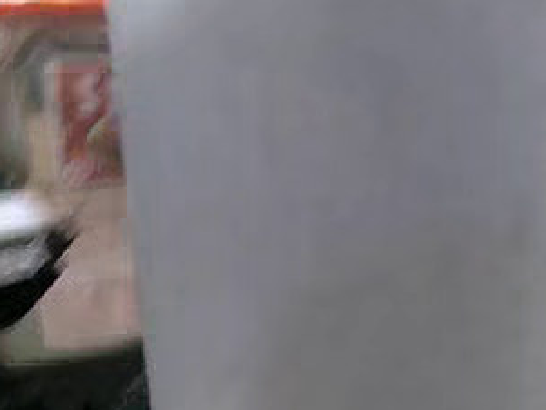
camera depth of the spot at (390, 4) - 5 centimeters.
the spot at (477, 209) z-depth - 5 centimeters.
sensor-to-spot at (46, 229) distance - 22 centimeters.
estimated 3D distance, the spot at (46, 229) to the spot at (414, 62) - 18 centimeters.
viewer distance to the spot at (389, 176) - 5 centimeters.
sensor-to-spot at (414, 62) distance - 5 centimeters.
